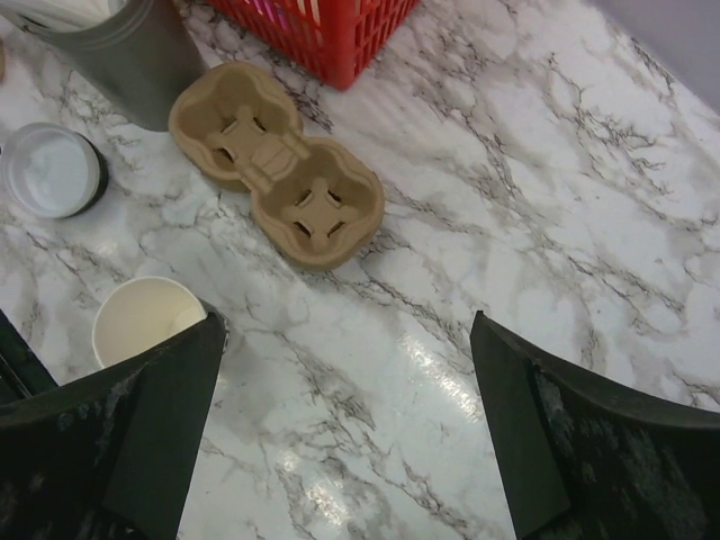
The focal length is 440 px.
Along where the gripper points, the separation between its tips and the cup at pixel (149, 309) is 0.14m.
Measured against the claw, the round white plastic lid at pixel (48, 163) lies left.
The sideways correction needed to align the end effector with the cup at pixel (149, 309) is 0.18m left.
Judging by eye, the round white plastic lid at pixel (48, 163) is 0.44m from the camera.
